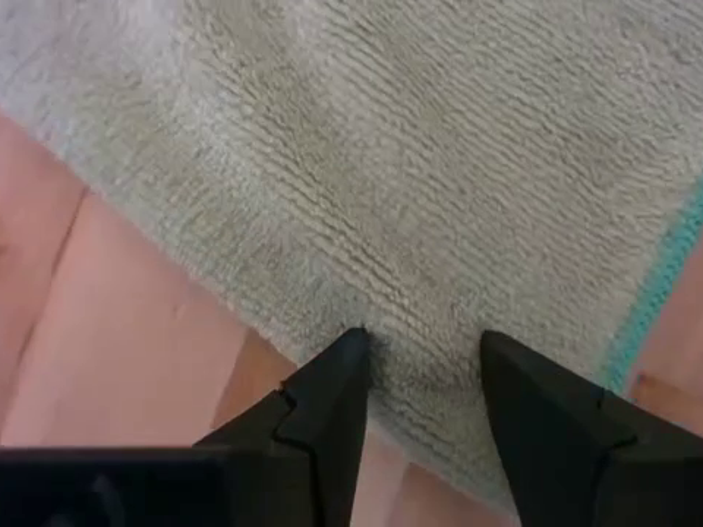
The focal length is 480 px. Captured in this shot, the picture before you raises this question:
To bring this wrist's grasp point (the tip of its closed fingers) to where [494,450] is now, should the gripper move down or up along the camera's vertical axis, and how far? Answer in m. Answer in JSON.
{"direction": "down", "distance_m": 0.026}

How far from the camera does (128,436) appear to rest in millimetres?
124

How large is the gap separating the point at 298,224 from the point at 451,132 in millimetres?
43

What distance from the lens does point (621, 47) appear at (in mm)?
113

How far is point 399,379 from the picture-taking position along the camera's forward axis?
11.4cm

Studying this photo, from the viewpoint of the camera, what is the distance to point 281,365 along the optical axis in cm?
12.3

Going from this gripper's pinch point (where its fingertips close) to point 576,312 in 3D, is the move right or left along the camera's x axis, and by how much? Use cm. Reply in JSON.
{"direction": "right", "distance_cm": 3.8}

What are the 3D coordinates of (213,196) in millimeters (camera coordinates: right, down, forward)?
(-33, -16, 116)

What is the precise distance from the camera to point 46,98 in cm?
11.8

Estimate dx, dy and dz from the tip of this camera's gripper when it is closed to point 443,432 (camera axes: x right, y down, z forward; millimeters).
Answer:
(5, 21, 6)

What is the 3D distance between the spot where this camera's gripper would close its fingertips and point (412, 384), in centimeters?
1.1

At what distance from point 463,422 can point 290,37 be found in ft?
0.336

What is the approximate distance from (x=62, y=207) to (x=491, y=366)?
0.358 ft

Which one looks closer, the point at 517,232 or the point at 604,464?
the point at 604,464

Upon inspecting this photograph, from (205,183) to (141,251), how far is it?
0.025 metres

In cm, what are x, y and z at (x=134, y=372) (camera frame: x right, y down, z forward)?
(-5.5, 2.8, 12.3)

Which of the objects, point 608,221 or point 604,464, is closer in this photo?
point 604,464

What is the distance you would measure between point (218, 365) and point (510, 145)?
9.1cm

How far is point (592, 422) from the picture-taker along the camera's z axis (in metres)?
0.062

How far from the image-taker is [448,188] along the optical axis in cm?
11.3

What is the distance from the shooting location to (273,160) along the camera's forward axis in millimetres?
114

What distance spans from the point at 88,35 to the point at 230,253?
2.47 inches

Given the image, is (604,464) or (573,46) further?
(573,46)

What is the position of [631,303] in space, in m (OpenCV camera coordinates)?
(0.070, 0.010, 0.113)

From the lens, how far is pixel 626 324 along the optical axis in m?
0.113
